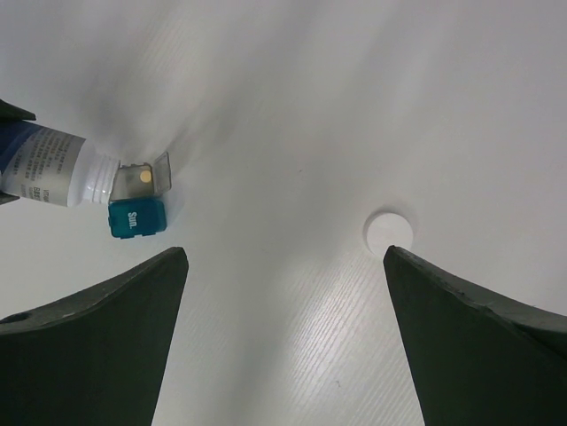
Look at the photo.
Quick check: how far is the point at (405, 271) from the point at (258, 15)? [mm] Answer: Around 267 mm.
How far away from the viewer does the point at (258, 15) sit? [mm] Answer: Depth: 298 mm.
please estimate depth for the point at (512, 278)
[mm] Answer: The camera is 291 mm from the point at (512, 278).
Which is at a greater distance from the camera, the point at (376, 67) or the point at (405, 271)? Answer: The point at (376, 67) is deeper.
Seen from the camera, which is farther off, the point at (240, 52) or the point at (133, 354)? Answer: The point at (240, 52) sits farther back.
